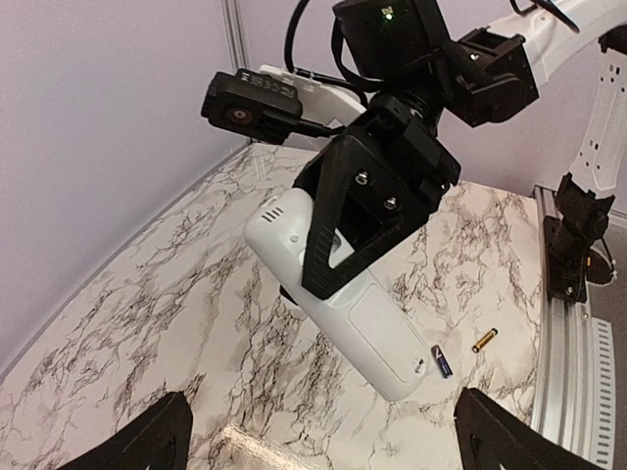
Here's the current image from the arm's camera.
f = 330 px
> The gold battery at pixel 493,332 is the target. Does the white remote control need to go farther from the camera or closer to it to reach it? Answer with one word.
farther
> Is the white remote control found to the left or right of the gold battery at pixel 493,332 in this wrist-cam image?
left
> To back the gripper away from the dark blue battery at pixel 447,367 along the image's horizontal axis, should it move left or right?
left
